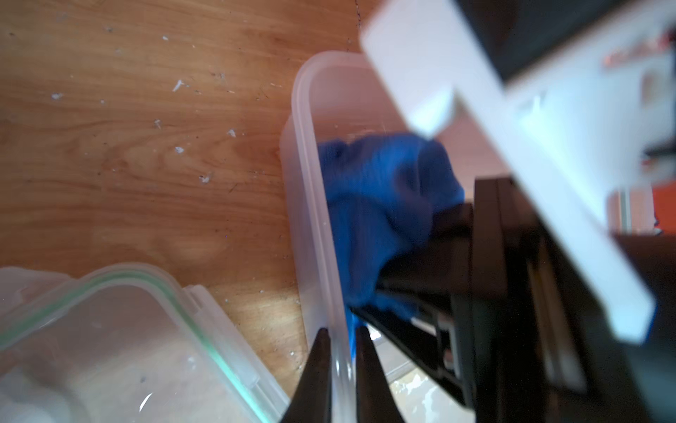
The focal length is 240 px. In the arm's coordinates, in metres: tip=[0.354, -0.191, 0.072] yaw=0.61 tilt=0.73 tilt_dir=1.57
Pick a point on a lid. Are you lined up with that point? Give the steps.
Lid: at (118, 347)
Where the gripper would land, going straight down: (342, 338)
Error right in the picture ~ -0.084 m
Error up in the picture ~ -0.007 m
Picture right, in the arm's axes = (cos(yaw), sin(yaw)) = (cos(0.61), sin(0.61)) = (0.820, 0.573)
Picture up, in the arm's axes = (-sin(yaw), cos(yaw)) = (-0.573, 0.820)
Move = error right * picture right + error up * picture up = -0.084 * (0.820, 0.573) + (-0.007) * (-0.573, 0.820) = (-0.065, -0.054) m
New position = tip + move = (0.354, -0.191) + (-0.065, -0.054) = (0.289, -0.245) m
Distance to move = sqrt((-0.065)**2 + (-0.054)**2) = 0.085 m
Lined up (within 0.02 m)? 0.085 >= 0.02, so no
